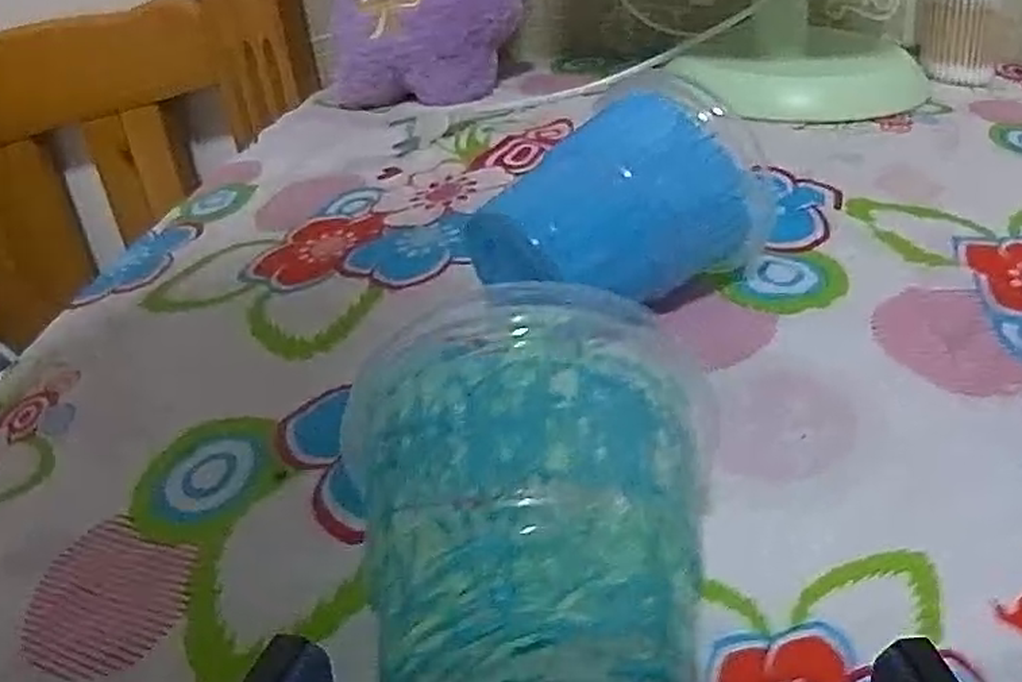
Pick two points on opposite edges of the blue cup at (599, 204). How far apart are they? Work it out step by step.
Actual size: about 5.8 cm
Edges: (554, 149), (671, 292)
Size in pixels = sqrt((671 - 554)^2 + (292 - 149)^2) = 185 px
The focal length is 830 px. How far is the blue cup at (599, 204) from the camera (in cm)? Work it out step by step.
Distance = focal length * actual size / size in pixels = 830 * 5.8 / 185 = 26.0 cm
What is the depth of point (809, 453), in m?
0.22
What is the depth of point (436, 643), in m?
0.12
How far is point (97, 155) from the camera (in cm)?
62.7
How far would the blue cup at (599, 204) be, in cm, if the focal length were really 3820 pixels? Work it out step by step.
Distance = focal length * actual size / size in pixels = 3820 * 5.8 / 185 = 119.8 cm
